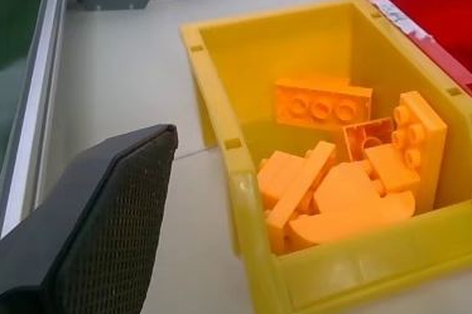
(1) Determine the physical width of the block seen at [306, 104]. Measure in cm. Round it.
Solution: 3 centimetres
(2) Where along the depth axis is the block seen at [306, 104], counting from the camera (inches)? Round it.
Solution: 12 inches
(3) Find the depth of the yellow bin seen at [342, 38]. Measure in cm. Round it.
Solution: 32 centimetres
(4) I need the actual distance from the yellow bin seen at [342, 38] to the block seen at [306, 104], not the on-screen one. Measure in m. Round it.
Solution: 0.05 metres
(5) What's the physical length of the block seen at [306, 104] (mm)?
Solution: 62 millimetres
